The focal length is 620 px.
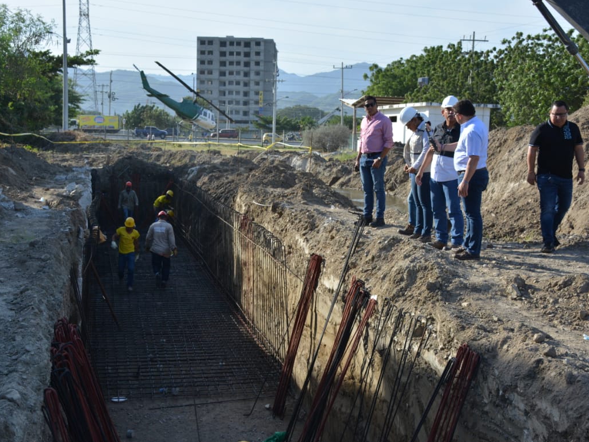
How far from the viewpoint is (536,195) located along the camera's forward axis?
1085 centimetres

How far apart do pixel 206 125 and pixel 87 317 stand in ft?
138

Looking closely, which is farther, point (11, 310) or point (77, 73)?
point (77, 73)

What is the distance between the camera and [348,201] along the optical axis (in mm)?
11896

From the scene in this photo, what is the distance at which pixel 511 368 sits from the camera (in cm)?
397

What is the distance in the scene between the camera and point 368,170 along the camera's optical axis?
7814 millimetres

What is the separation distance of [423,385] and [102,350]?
5332 mm

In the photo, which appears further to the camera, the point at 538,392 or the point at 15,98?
the point at 15,98

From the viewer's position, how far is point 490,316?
484cm

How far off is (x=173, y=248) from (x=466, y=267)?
648 cm

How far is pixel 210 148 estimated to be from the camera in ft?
94.2

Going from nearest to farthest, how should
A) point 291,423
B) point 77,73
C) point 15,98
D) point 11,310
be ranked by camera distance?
point 11,310, point 291,423, point 15,98, point 77,73

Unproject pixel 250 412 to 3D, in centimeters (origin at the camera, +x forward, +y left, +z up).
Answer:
(721, 51, -222)

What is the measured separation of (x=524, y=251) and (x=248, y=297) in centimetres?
440

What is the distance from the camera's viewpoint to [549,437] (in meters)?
3.53

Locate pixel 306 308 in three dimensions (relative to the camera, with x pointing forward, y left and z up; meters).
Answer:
(7.02, -0.14, -0.99)

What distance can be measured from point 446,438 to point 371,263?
8.76ft

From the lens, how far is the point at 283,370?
704 cm

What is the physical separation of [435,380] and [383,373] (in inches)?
25.0

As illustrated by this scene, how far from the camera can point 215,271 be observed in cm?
1222

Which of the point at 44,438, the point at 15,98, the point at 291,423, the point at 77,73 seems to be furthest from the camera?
the point at 77,73

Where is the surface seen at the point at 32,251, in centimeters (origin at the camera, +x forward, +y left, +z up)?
(697, 298, -34)

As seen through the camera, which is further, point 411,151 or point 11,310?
point 411,151
